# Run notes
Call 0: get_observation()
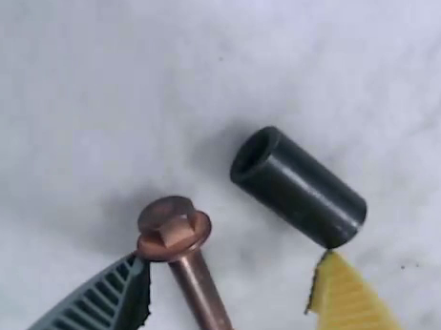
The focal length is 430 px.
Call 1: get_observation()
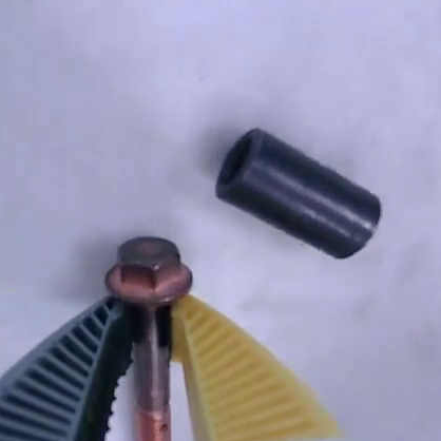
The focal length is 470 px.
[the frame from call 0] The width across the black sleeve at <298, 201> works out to 0.018 meters.
